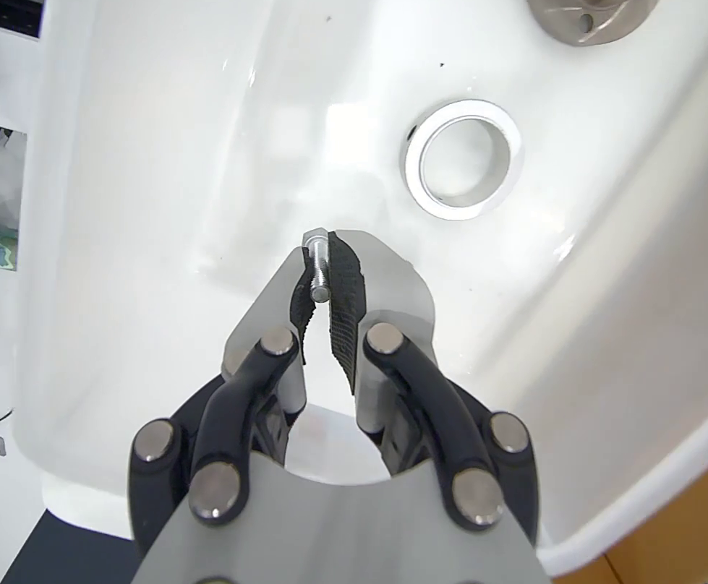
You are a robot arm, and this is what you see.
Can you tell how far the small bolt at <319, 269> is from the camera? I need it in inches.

4.9 in.

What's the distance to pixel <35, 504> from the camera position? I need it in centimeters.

140.5 cm.

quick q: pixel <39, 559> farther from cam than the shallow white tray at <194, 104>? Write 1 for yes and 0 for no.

1

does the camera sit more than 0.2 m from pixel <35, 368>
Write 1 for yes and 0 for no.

0

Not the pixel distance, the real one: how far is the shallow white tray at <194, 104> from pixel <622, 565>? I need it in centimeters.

48.4 cm.

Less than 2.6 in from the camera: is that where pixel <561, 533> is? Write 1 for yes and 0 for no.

0

